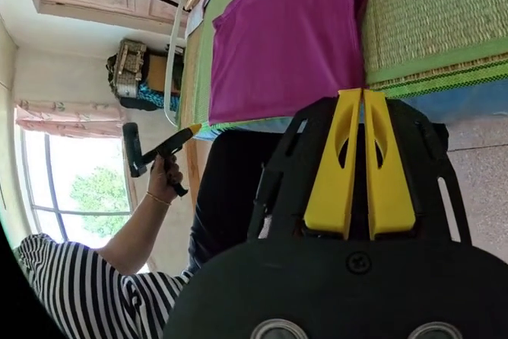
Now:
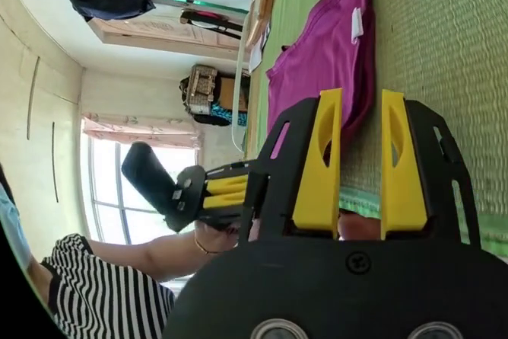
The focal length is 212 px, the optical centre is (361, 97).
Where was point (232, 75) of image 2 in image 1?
[161, 51]
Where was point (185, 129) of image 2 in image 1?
[111, 116]
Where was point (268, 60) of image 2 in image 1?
[214, 13]
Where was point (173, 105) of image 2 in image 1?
[100, 87]
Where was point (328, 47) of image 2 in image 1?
out of view
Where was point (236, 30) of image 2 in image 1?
out of view
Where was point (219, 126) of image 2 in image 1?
[146, 111]
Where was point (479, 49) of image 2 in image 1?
out of view
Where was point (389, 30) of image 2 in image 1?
out of view
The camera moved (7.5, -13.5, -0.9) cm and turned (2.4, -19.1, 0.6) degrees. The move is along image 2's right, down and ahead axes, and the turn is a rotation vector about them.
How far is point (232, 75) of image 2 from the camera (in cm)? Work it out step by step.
Match in image 1: (161, 51)
Lens distortion: too large to triangulate
Depth by eye ~ 280.1 cm
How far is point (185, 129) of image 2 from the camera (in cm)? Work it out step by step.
Match in image 1: (111, 116)
Lens distortion: too large to triangulate
Depth by eye ~ 265.5 cm
